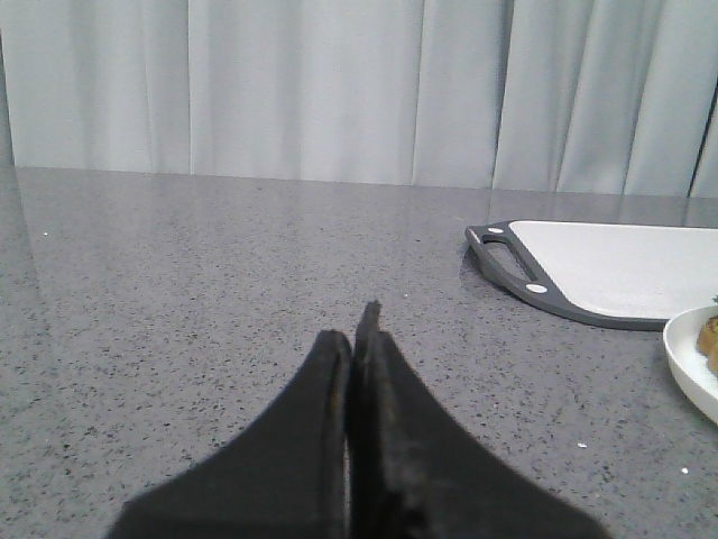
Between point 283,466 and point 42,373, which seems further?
point 42,373

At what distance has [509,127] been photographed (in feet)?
2.494

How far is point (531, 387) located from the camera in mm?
310

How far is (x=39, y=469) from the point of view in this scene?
23.6 centimetres

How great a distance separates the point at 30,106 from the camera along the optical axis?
2.491 feet

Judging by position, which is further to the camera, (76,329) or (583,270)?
(583,270)

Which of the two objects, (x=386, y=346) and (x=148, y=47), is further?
(x=148, y=47)

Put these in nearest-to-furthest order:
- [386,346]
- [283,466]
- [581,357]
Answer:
1. [283,466]
2. [386,346]
3. [581,357]

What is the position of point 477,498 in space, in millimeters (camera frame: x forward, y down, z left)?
(61, 28, -13)

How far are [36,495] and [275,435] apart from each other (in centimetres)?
20.3

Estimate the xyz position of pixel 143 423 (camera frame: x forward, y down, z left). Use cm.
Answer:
(26.8, 8.6, 10.5)

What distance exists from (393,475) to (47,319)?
360 mm

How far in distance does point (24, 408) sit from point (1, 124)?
25.40 inches

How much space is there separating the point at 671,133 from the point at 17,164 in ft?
3.012

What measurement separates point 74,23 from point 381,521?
2.679 feet

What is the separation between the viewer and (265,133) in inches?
30.33

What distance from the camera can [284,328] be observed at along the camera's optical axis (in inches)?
14.35

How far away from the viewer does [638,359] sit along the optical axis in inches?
13.56

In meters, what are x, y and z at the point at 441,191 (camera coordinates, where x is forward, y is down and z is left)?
(0.759, -0.073, -0.112)

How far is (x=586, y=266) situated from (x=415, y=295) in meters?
0.165

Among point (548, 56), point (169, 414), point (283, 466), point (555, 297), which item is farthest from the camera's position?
point (548, 56)

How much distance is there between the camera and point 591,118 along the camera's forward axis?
0.762 m

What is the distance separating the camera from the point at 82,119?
2.514 feet
